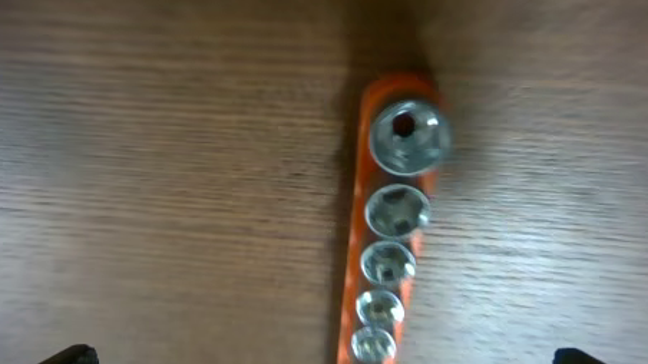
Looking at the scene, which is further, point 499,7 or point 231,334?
point 231,334

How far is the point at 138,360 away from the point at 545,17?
15.7 cm

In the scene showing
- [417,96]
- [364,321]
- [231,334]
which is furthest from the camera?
[231,334]

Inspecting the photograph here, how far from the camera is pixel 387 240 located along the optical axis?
0.10 meters

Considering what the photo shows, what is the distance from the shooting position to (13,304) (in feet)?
0.49

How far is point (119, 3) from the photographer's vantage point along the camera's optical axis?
106 millimetres

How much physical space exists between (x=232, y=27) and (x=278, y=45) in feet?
0.04

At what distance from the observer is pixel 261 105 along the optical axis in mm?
114

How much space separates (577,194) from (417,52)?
5.5cm

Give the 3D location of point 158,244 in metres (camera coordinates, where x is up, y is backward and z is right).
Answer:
(-0.018, -0.134, -0.048)

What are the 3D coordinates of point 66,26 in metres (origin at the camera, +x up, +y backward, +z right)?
(0.036, -0.109, -0.060)

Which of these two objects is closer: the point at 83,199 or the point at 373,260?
the point at 373,260

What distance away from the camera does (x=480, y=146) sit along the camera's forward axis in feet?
0.38

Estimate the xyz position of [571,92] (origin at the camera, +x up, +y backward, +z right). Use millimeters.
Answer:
(21, -108, 57)

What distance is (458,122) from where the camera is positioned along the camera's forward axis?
112 millimetres

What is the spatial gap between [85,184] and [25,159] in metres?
0.02

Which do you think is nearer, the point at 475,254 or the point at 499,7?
the point at 499,7

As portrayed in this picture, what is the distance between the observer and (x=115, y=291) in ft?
0.47

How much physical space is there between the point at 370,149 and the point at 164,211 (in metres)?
0.07

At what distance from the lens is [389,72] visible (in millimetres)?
108

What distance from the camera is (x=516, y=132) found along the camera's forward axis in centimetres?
11.3

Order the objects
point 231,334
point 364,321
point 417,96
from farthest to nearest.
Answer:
point 231,334 > point 364,321 > point 417,96
